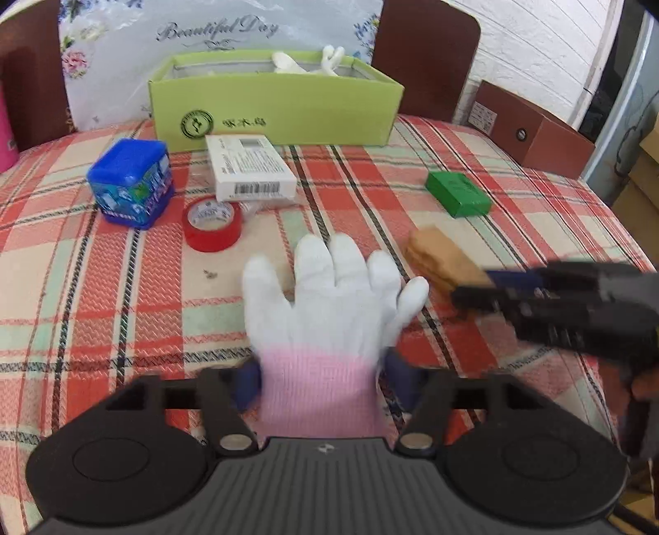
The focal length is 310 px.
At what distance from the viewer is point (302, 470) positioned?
5.2 cm

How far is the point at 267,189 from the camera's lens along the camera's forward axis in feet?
0.76

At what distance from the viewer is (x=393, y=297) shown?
7.26 inches

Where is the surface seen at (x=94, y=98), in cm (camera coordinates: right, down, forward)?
(-34.6, -27.1, 29.9)

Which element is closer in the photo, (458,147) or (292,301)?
(292,301)

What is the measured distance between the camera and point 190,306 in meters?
0.18

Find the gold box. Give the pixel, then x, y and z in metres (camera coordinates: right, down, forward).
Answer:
(441,259), at (0.086, -0.014, 0.216)

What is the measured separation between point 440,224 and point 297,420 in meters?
0.24

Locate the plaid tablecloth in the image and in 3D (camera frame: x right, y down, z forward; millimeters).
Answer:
[103,313], at (-149, 23, 166)

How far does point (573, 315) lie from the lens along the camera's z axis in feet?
0.40

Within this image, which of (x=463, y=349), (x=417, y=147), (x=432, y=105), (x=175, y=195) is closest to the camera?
(x=463, y=349)

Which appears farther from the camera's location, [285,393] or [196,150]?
[196,150]

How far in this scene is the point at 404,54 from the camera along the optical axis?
400 mm

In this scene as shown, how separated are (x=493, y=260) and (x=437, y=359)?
14.2cm

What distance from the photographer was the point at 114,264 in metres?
0.19

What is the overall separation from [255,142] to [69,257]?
20.7 centimetres

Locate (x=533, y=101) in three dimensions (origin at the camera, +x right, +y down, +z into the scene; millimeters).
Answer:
(524, -448, 539)

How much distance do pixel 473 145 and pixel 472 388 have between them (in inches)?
19.46

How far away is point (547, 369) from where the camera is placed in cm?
19.6

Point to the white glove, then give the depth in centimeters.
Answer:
(330,296), 16.8 centimeters
